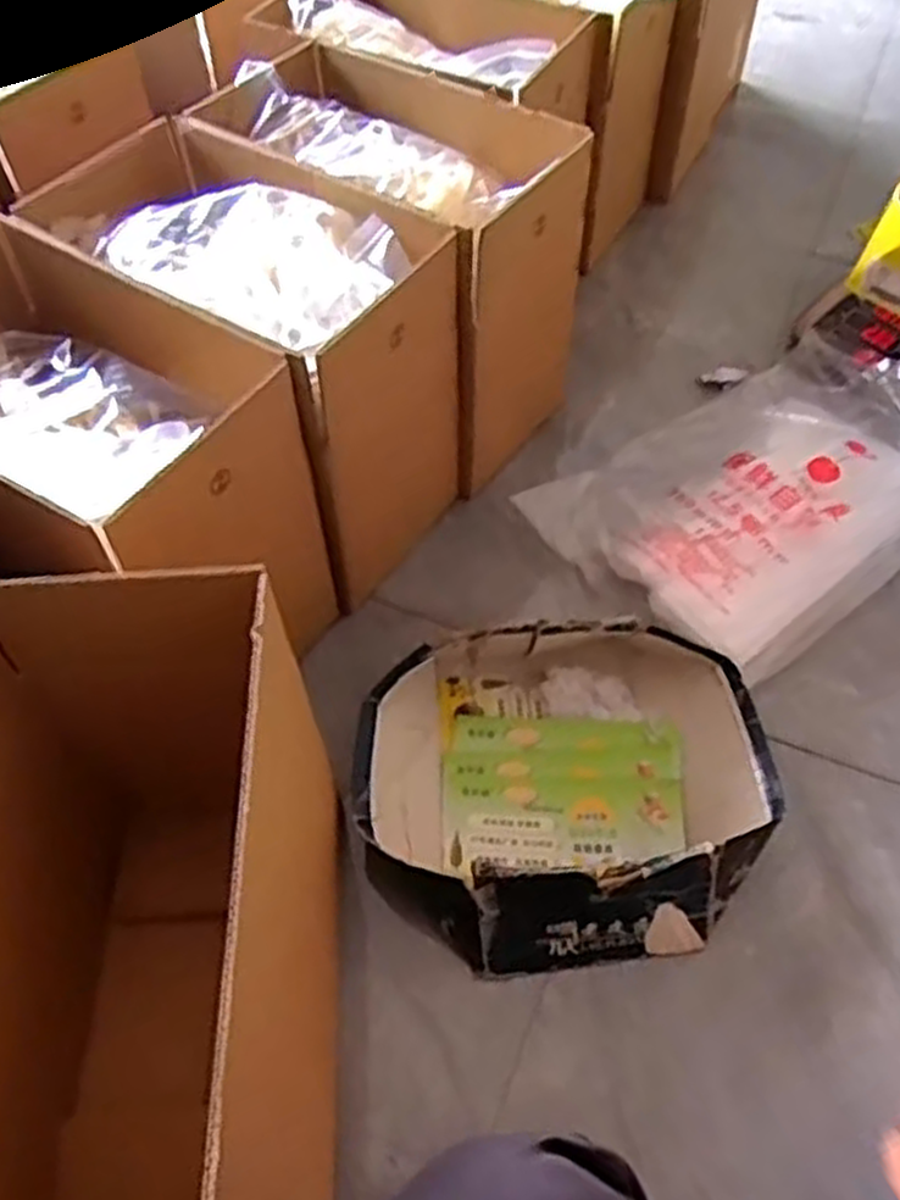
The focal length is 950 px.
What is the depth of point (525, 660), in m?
0.77
